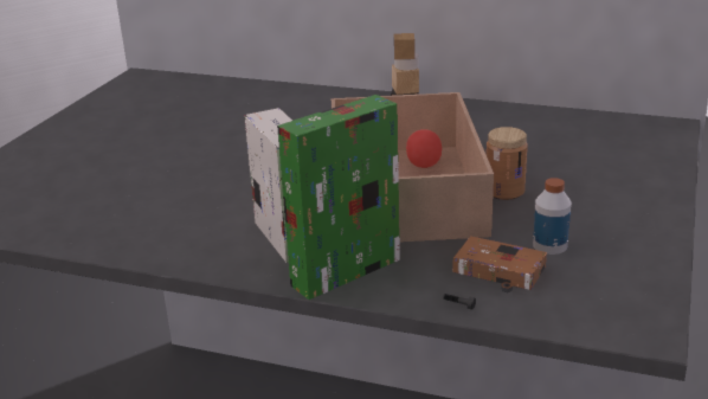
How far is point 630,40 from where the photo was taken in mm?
1956

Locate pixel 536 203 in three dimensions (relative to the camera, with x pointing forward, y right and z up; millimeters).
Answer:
(1492, 299, -6)

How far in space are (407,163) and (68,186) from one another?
0.67 m

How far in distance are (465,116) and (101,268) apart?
0.72 meters

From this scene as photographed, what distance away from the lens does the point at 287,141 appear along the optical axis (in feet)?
4.31

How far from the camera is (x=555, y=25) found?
1995 mm

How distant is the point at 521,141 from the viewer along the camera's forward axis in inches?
64.37

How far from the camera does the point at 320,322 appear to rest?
260.3 cm

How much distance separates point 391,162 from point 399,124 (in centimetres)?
46.1

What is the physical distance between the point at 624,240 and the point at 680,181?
266 millimetres

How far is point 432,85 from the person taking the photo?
7.078ft

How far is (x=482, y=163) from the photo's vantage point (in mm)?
1576

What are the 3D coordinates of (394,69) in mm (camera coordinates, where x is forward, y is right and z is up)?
(2013, 90, 286)

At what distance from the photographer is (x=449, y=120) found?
1.87 meters

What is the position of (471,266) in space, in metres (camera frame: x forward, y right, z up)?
(1.448, 0.187, -0.107)

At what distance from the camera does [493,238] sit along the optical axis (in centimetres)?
156.1

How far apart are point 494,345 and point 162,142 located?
0.95 meters

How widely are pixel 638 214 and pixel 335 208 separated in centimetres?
58.2
